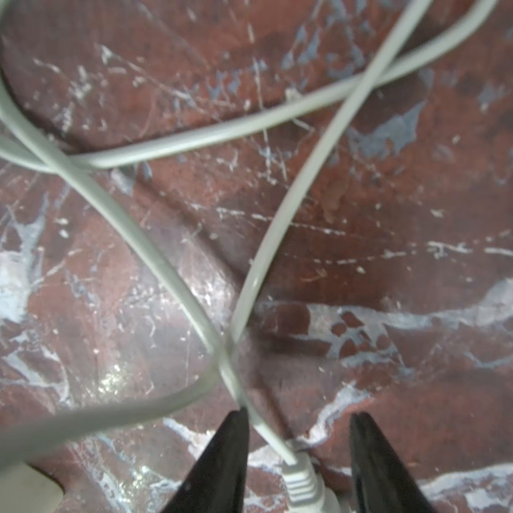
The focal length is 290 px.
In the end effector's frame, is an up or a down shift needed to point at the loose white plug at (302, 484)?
down
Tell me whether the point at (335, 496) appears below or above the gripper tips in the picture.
below
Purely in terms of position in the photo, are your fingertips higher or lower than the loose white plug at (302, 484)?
higher
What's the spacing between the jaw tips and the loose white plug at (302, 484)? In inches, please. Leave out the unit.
1.7
